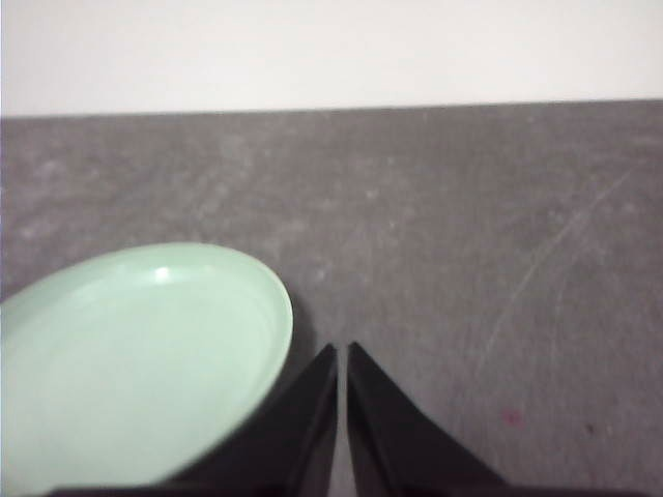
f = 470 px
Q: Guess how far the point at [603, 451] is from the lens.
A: Depth: 8.9 in.
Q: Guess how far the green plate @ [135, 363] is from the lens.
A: Depth: 11.6 in.
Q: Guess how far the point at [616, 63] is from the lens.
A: Depth: 25.3 in.
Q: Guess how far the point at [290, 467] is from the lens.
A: Depth: 2.8 in.
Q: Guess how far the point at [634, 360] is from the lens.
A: Depth: 10.7 in.
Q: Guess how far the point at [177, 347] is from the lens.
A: Depth: 11.9 in.
